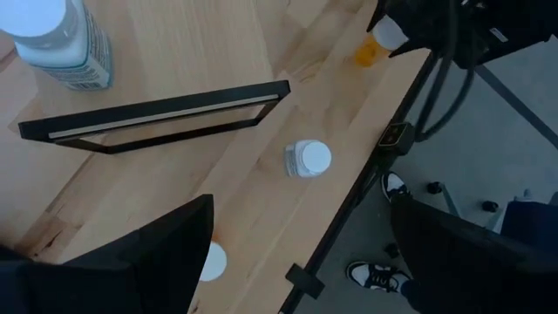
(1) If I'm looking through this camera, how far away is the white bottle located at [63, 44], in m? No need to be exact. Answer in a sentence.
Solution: The distance from the camera to the white bottle located at [63, 44] is 0.17 meters.
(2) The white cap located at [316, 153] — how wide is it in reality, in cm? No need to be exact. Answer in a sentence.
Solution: Measured across, the white cap located at [316, 153] comes to 4 centimeters.
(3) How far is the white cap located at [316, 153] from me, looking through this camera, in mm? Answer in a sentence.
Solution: Relative to the camera, the white cap located at [316, 153] sits at a depth of 353 millimeters.
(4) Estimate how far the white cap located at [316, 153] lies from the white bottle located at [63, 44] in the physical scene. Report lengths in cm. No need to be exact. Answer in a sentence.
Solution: The direct distance between the white bottle located at [63, 44] and the white cap located at [316, 153] works out to 26 centimeters.
